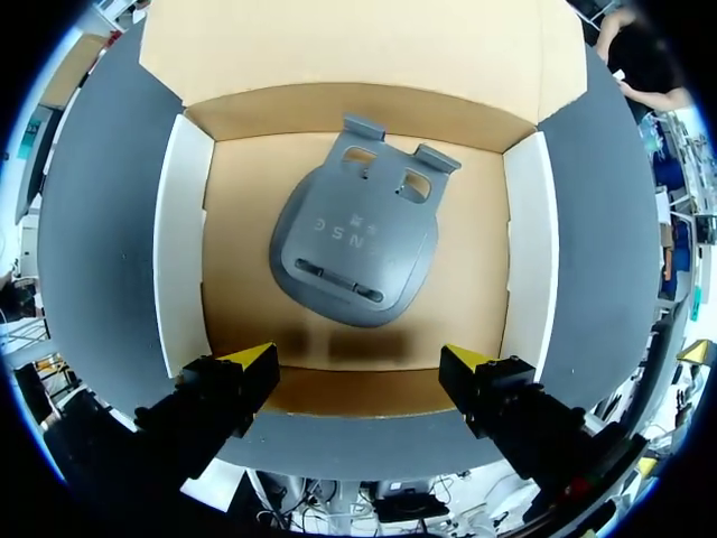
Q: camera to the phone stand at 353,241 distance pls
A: 0.100m.
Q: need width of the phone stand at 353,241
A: 0.077m.
